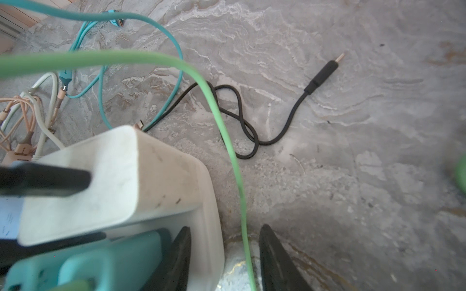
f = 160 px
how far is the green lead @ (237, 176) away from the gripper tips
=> About 1.7 in.
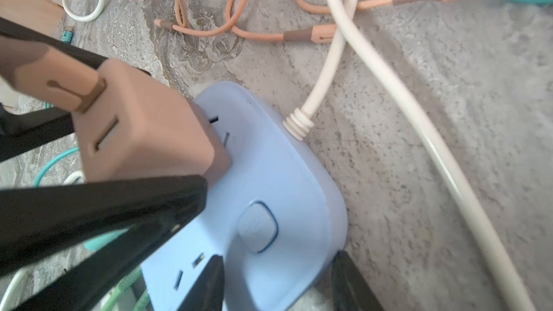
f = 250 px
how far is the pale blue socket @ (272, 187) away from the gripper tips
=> About 1.1 in.
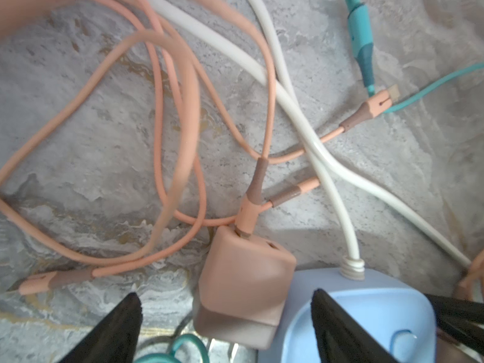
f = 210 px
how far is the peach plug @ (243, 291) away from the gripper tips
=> About 0.4 in.
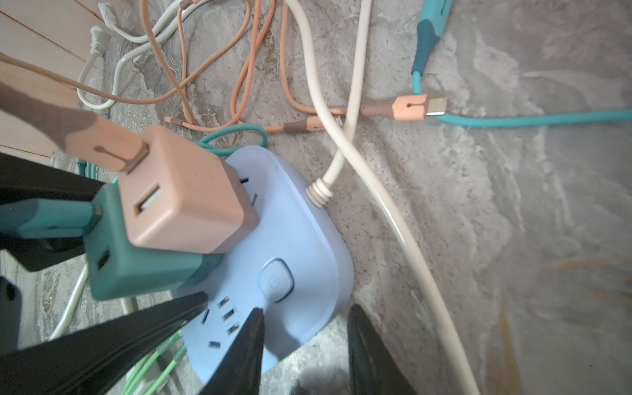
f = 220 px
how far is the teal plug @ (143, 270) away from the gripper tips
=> About 2.4 in.
